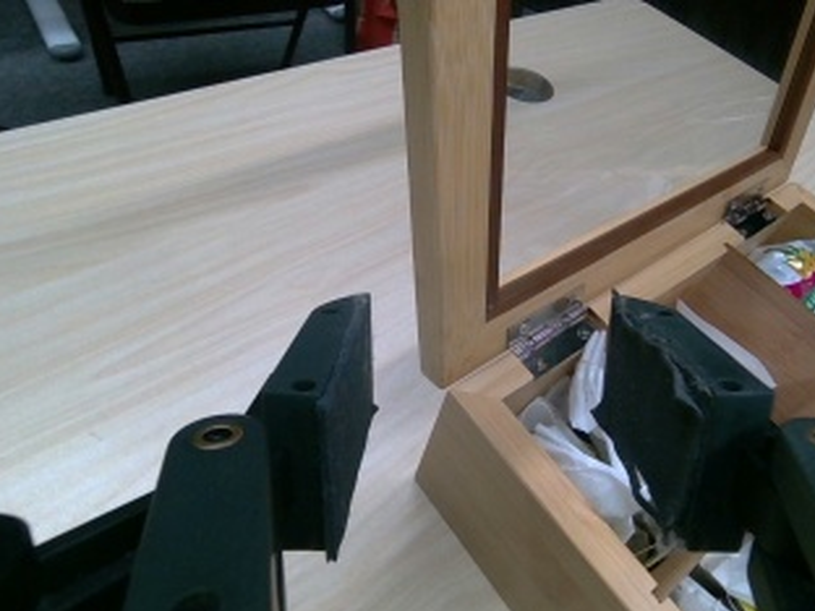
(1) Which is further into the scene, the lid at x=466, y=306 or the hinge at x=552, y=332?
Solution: The hinge.
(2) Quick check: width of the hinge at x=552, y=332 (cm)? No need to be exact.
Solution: 2 cm.
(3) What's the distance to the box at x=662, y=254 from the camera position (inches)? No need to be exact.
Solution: 9 in.
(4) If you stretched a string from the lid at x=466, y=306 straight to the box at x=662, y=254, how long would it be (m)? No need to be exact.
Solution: 0.11 m.
